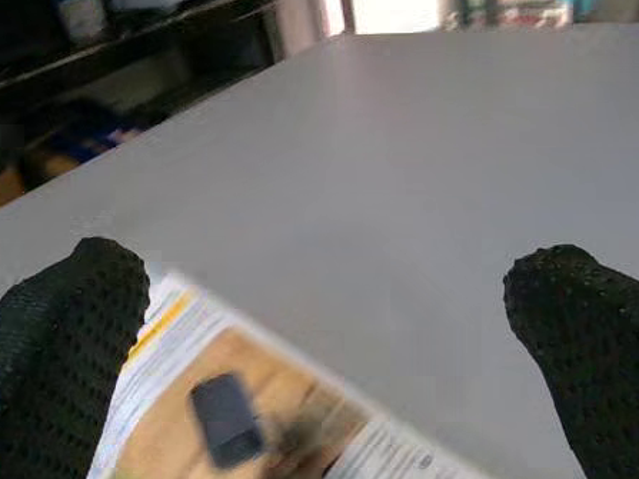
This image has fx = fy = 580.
<question>0.17 m: is point (532, 331) farther than that from the camera? Format: JSON</question>
<answer>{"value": false}</answer>
<question>quick q: point (278, 475) under 0.075 m from the cam? Format: JSON</question>
<answer>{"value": false}</answer>
<question>depth of point (76, 425)
Report lengths in m. Format: JSON</question>
<answer>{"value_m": 0.074}</answer>
<question>i need the depth for point (622, 312)
Report lengths in m. Format: JSON</question>
<answer>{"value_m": 0.075}</answer>
<question>How far does point (611, 369) lie from the point of view of this shot in m? Format: JSON</question>
<answer>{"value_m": 0.077}</answer>
<question>For this image, determine the depth of point (609, 328). Report lengths in m. Format: JSON</question>
<answer>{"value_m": 0.077}</answer>
<question>Measure the straight-line distance from point (278, 475) to point (532, 331). Report lengths in m. Format: JSON</question>
<answer>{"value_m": 0.102}</answer>
